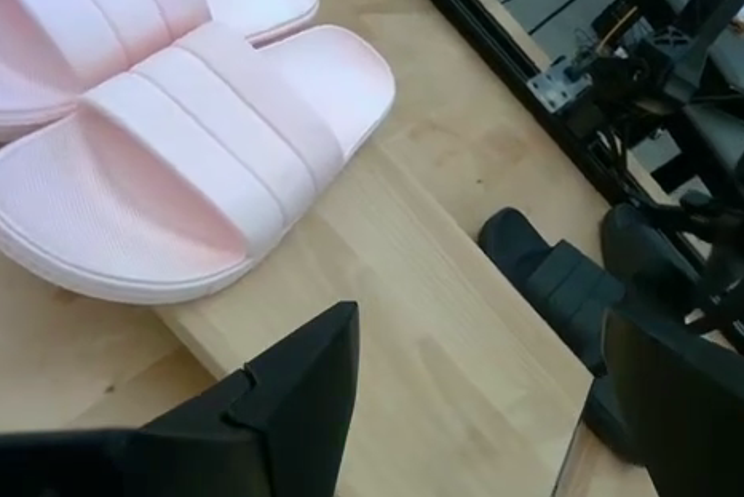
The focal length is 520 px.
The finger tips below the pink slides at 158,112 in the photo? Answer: yes
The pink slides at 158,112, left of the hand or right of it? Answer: left
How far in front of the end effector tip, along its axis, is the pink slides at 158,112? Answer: roughly 120 mm
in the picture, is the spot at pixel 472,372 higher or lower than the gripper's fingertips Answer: lower
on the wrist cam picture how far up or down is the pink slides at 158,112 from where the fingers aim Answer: 28 mm up
